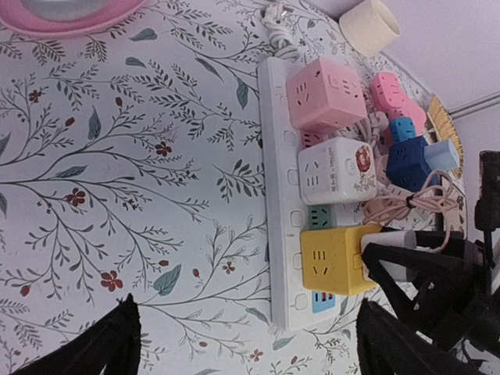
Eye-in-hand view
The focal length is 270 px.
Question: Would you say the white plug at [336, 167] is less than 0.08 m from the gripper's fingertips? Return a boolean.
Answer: False

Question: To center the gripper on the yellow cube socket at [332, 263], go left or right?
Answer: Looks like right.

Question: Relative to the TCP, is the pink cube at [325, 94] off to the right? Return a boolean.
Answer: True

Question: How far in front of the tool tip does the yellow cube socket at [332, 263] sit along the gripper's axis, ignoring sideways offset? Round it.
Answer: 10 cm forward.

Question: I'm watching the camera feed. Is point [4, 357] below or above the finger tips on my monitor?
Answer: In the photo, point [4, 357] is below the finger tips.

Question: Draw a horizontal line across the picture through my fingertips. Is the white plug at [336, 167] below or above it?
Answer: The white plug at [336, 167] appears above the fingertips in the picture.

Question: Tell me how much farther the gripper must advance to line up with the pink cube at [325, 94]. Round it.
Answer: 18 cm forward.

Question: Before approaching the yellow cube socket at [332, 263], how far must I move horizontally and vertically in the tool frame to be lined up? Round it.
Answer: It's 7 cm right and 7 cm down.

